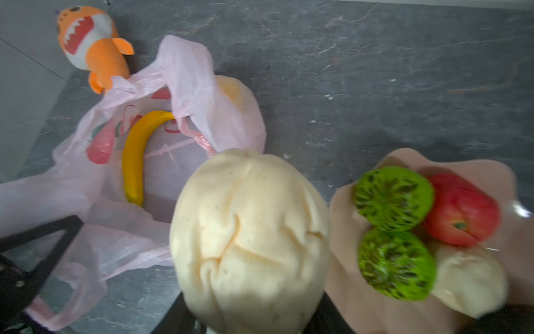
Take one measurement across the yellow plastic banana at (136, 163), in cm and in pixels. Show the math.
Actual span ~ 16.3 cm
Edges: (125, 195), (156, 111)
Apparent span = sqrt((156 - 125)**2 + (195 - 111)**2) = 90 px
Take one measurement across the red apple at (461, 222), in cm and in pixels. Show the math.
Actual span ~ 6.5 cm
Edges: (459, 245), (465, 180)
Apparent span = sqrt((465 - 459)**2 + (245 - 180)**2) = 65 px
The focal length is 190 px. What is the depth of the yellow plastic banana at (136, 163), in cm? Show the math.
Distance = focal length * actual span / apparent span = 190 * 16.3 / 90 = 34.4 cm
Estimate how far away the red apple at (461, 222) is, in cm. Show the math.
Distance = focal length * actual span / apparent span = 190 * 6.5 / 65 = 19.0 cm
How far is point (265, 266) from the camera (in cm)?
6.1
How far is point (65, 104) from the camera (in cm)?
46.2
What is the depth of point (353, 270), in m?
0.245
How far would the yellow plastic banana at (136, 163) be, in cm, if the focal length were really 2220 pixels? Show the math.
Distance = focal length * actual span / apparent span = 2220 * 16.3 / 90 = 402.1 cm
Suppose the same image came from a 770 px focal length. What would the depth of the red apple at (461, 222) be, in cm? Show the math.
Distance = focal length * actual span / apparent span = 770 * 6.5 / 65 = 77.0 cm
